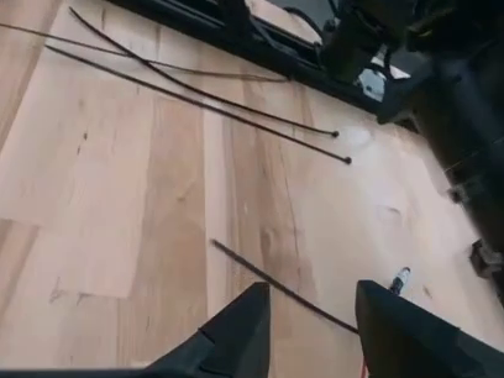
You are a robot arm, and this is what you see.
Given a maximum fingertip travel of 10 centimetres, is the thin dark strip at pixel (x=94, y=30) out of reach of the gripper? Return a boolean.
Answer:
True
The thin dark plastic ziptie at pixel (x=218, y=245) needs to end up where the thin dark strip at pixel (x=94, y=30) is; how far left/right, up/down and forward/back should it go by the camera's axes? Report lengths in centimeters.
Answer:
11.9 centimetres to the left, 18.4 centimetres up and 6.6 centimetres forward.
